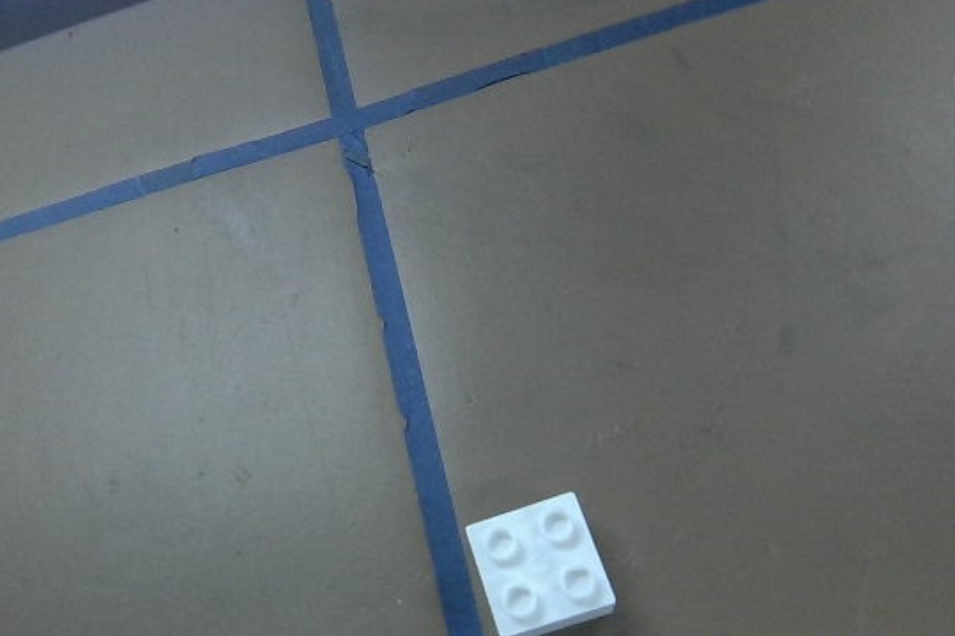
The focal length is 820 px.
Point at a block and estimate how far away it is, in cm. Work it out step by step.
Pixel: (540, 566)
Edges: (522, 509), (561, 628)
Apparent size = √((561 - 522)² + (628 - 509)²) = 125 px
Real size ≈ 3.3 cm
Distance from the camera = focal length · real size / apparent size = 820 · 3.3 / 125 = 21.6 cm
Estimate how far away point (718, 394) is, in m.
0.246
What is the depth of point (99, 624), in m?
0.261
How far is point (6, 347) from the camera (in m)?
0.308
